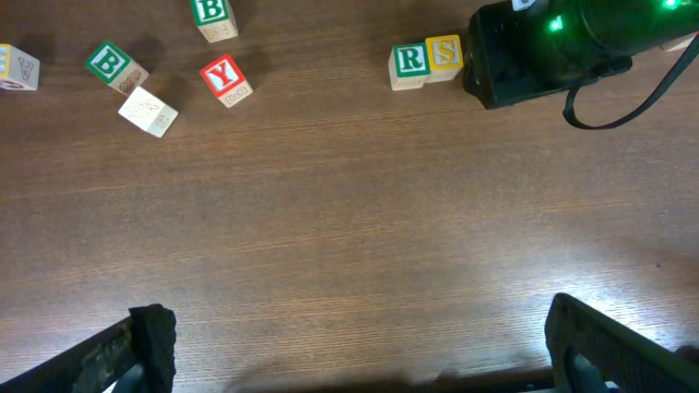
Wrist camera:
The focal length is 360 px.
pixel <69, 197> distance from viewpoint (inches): 12.9
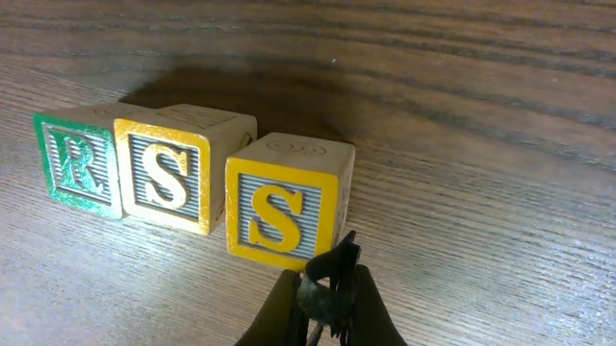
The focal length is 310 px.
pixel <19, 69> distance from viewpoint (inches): 5.2
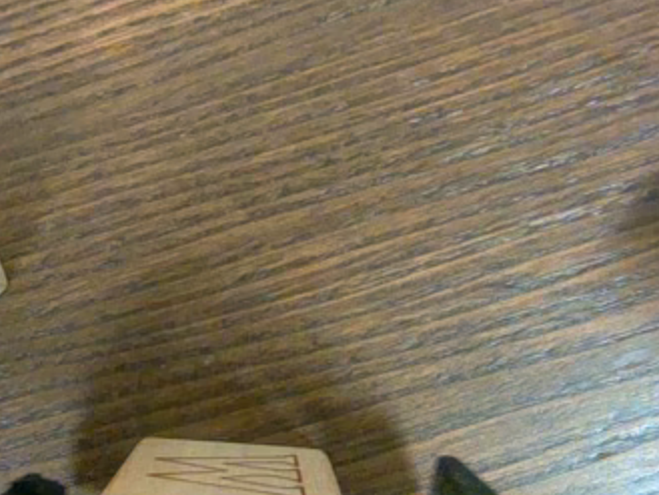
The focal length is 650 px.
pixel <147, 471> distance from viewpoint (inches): 3.3
